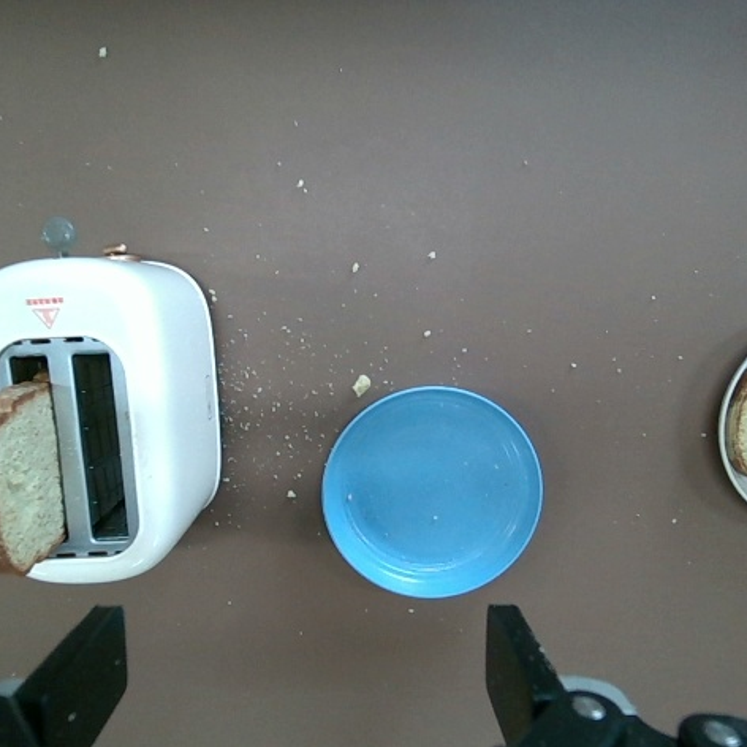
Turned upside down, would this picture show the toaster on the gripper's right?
Yes
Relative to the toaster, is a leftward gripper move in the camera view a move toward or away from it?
Toward
